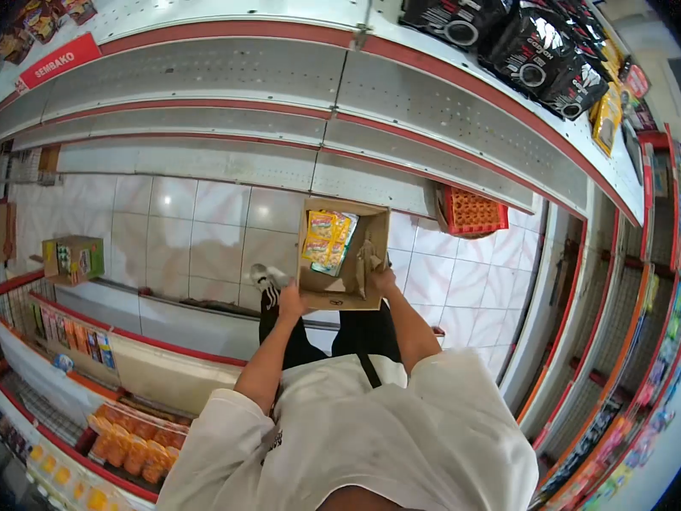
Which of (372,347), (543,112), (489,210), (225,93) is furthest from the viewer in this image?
(489,210)

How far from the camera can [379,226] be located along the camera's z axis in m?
0.778

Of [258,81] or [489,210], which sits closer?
[258,81]

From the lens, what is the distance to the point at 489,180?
2.614ft

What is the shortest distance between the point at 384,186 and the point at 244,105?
82.3 centimetres

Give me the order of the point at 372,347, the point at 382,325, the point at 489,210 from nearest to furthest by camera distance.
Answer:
the point at 372,347 → the point at 382,325 → the point at 489,210

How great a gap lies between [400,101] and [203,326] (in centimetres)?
129.5

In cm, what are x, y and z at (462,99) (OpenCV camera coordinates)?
(27.4, -35.0, 46.3)

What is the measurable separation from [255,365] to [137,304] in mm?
1154

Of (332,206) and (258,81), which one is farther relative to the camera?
(332,206)

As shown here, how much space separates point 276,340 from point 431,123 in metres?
0.542

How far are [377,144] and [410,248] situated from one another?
79.1 centimetres

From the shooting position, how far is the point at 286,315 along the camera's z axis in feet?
1.992

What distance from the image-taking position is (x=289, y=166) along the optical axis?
1.058 meters

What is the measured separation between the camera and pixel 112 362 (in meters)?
0.795

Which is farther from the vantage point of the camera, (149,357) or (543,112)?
(149,357)

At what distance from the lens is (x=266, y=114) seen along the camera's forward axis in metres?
0.655

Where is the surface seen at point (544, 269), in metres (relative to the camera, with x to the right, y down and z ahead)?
(1.569, 0.105, 1.556)

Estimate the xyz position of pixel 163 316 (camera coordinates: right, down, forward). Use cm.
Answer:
(-93.4, 31.9, 112.6)

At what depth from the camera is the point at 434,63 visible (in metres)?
0.226

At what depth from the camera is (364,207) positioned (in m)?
0.797

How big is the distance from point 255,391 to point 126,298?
122.7 cm

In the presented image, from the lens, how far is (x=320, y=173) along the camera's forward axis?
1.106 meters
